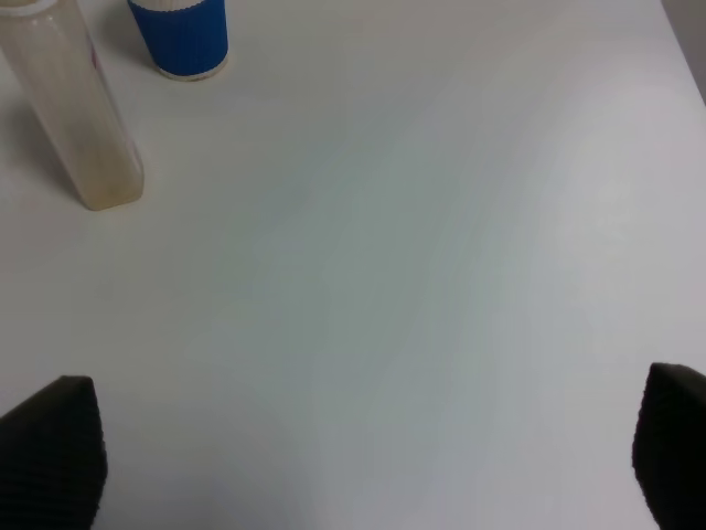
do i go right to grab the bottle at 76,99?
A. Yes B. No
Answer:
B
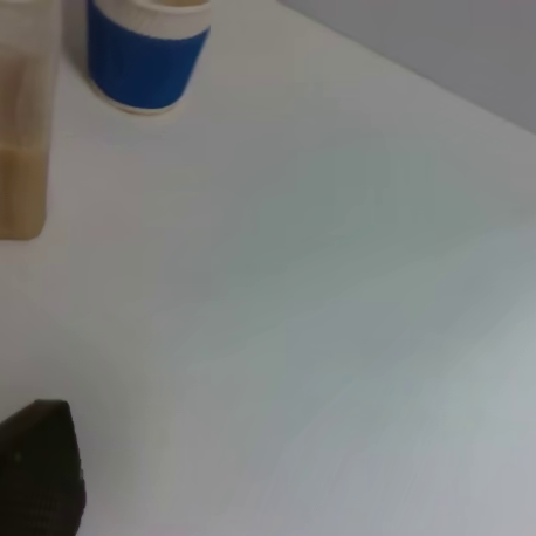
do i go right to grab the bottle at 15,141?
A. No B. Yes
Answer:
A
